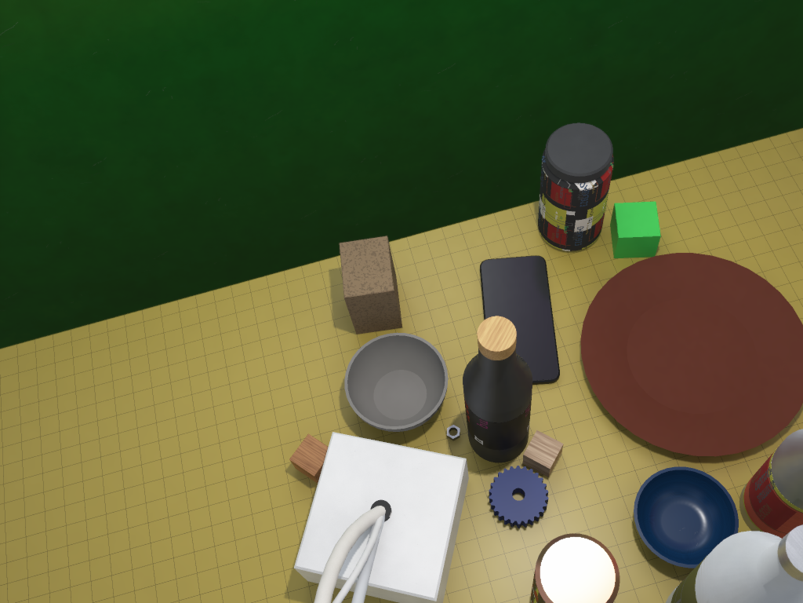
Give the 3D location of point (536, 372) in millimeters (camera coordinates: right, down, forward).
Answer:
(138, 72, 893)

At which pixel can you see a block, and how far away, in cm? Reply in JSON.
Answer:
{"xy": [310, 458], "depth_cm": 85.1}

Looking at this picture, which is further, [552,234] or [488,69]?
[488,69]

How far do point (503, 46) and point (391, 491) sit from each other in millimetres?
638

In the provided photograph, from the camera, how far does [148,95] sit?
1.071m

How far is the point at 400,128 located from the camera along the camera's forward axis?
4.078ft

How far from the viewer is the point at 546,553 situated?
0.698m

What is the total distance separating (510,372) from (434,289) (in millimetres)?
265

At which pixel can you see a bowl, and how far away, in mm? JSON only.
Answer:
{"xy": [396, 381], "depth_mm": 908}

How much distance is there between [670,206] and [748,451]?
0.286 metres

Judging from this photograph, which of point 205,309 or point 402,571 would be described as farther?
point 205,309

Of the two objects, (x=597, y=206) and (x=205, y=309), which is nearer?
(x=597, y=206)

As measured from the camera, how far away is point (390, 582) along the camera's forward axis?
754 mm

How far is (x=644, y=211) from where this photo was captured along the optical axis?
92.7 centimetres

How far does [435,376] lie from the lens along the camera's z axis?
892 mm

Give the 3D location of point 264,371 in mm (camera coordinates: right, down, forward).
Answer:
(-146, 75, 934)

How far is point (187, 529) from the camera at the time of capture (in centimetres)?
86.2

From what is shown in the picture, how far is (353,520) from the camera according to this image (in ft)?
2.568

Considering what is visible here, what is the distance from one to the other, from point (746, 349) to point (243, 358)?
1.711ft
